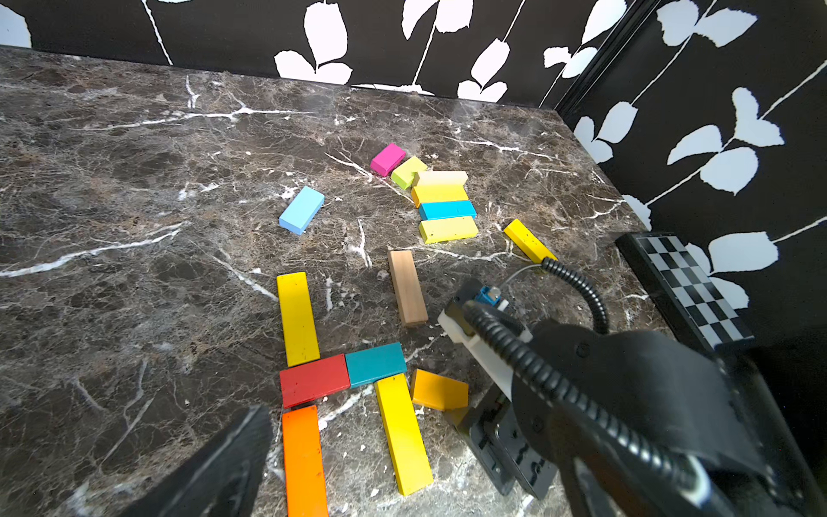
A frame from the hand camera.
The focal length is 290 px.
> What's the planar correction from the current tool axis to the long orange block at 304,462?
To center the long orange block at 304,462 on the tool axis, the gripper moves 8.3 centimetres to the left and 16.5 centimetres down.
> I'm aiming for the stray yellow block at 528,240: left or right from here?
Pretty sure it's right.
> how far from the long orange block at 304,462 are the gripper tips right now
I'd put it at 20.0 centimetres.
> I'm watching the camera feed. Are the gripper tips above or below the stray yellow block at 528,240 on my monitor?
In the picture, the gripper tips are below the stray yellow block at 528,240.
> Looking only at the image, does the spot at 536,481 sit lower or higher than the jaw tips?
In the image, the spot at 536,481 appears lower than the jaw tips.
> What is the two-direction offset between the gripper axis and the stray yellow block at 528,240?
Aligning the claw with the stray yellow block at 528,240 in gripper coordinates takes 19.7 centimetres to the right and 10.7 centimetres down.
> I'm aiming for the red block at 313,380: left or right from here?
I'd say left.
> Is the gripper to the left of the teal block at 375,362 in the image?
No.
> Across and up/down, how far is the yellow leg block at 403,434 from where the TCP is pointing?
0.2 centimetres to the left and 17.8 centimetres down in the gripper's own frame.
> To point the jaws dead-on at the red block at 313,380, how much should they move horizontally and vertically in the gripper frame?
The sideways and vertical offset from the gripper's axis to the red block at 313,380 is 8.6 centimetres to the left and 13.4 centimetres down.
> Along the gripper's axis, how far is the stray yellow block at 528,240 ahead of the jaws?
36.0 centimetres or so.
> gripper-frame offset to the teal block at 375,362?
The hand-frame displacement from the fingertips to the teal block at 375,362 is 3.1 centimetres to the left, 14.1 centimetres down and 15.4 centimetres forward.
